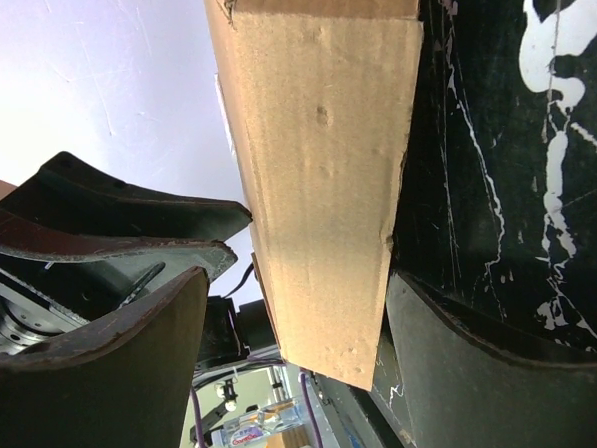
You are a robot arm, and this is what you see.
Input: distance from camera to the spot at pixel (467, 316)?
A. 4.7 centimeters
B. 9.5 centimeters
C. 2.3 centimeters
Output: B.
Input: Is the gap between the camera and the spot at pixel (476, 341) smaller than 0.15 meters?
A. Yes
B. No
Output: A.
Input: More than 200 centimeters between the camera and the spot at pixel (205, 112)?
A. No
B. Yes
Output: A.
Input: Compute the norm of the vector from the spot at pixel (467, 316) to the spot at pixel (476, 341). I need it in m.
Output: 0.018 meters
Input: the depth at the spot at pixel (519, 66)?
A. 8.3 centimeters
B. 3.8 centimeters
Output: A.
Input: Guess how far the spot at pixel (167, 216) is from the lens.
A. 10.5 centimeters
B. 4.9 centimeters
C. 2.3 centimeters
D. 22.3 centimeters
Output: D.
